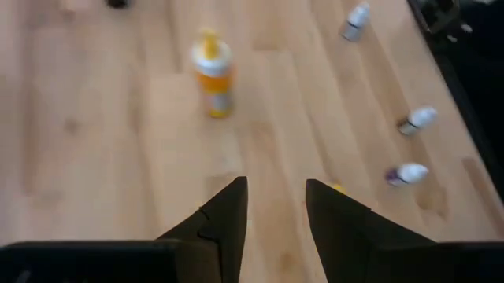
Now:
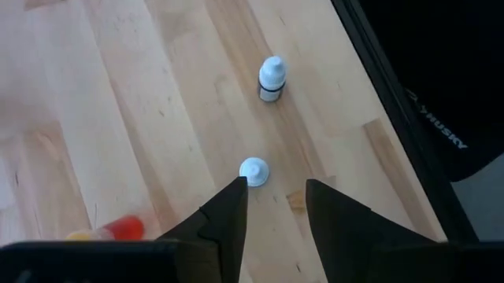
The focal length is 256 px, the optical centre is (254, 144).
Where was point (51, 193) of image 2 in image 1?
[264, 166]
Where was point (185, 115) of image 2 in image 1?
[351, 133]
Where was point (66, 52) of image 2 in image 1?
[278, 80]
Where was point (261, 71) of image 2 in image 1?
[417, 115]
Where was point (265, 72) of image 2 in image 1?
[422, 116]
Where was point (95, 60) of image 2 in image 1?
[296, 88]
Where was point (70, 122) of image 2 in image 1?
[278, 123]
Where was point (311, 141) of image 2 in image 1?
[429, 165]
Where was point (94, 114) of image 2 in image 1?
[293, 121]
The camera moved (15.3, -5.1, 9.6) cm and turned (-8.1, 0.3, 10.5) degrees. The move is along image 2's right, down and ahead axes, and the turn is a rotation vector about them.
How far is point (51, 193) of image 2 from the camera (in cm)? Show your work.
In image 1: (264, 166)
Lens distortion: small
Without the rotation = (264, 166) rotated by (8.1, -0.3, -10.5) degrees = (263, 128)
Parallax in x = 263 - 51 = 212 px
Pixels from centre = 263 - 254 = 9 px
Depth = (focal length * move right - pixels from centre * move ahead) / parallax = (256 * 15.3 - 9 * 9.6) / 212 = (3916.8 - 86.4) / 212 = 3830.4 / 212 = 18.1 cm
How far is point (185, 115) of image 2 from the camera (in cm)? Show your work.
In image 1: (351, 133)
Lens distortion: small
Without the rotation = (351, 133) rotated by (8.1, -0.3, -10.5) degrees = (344, 79)
Parallax in x = 344 - 185 = 159 px
Pixels from centre = 344 - 254 = 90 px
Depth = (focal length * move right - pixels from centre * move ahead) / parallax = (256 * 15.3 - 90 * 9.6) / 159 = (3916.8 - 864) / 159 = 3052.8 / 159 = 19.2 cm
